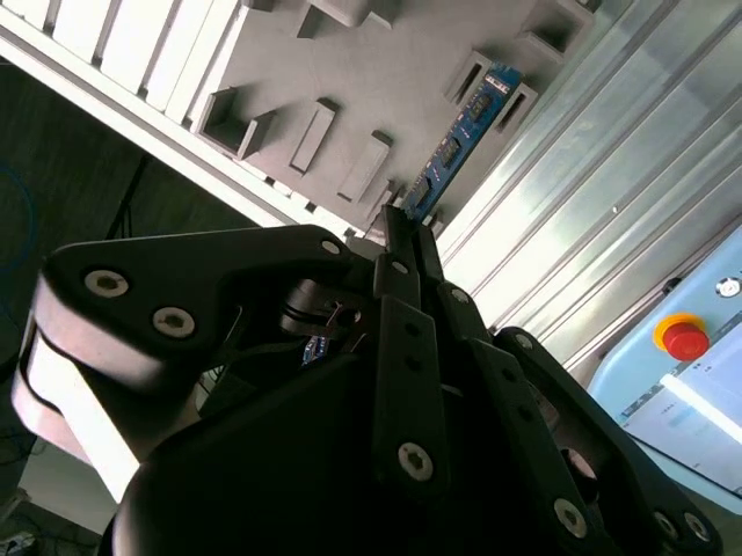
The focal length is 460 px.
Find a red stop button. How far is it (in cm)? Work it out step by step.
Pixel: (686, 342)
Endpoints: (677, 323), (694, 358)
Size in pixels = sqrt((694 - 677)^2 + (358 - 323)^2) = 39 px
Actual size ≈ 2.8 cm
Depth = focal length * actual size / size in pixels = 460 * 2.8 / 39 = 33.0 cm
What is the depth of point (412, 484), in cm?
6.4
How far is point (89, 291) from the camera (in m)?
0.071
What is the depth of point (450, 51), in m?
0.316
